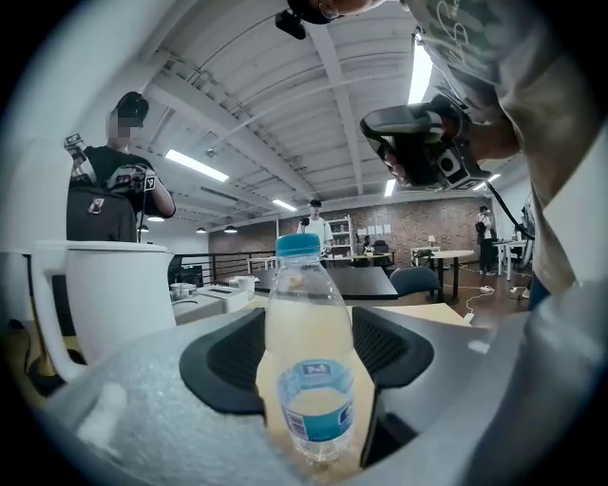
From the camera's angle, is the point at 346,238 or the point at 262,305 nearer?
the point at 262,305

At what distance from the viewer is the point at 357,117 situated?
1750 mm

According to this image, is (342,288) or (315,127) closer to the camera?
(342,288)

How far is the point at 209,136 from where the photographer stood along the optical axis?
1852 millimetres

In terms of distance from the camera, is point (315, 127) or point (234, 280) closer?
point (234, 280)

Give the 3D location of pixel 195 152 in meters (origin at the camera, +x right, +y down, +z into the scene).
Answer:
(-2.130, -1.731, 2.129)

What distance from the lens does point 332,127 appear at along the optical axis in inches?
79.90

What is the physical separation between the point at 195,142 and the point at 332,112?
2388mm

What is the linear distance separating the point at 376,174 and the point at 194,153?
437.8 cm

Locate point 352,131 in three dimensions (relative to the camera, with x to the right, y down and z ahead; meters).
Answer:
(0.706, -1.621, 1.762)

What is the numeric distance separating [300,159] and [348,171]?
51.88 inches

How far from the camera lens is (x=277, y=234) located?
5332 mm

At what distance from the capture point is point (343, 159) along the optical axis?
2985mm

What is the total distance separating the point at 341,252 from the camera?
185.98 inches

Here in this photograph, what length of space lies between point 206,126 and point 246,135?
648mm

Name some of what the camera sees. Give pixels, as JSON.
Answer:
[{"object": "bottle", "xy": [306, 352]}]

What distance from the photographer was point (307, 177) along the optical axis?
384.9 cm

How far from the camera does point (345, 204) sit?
4971mm
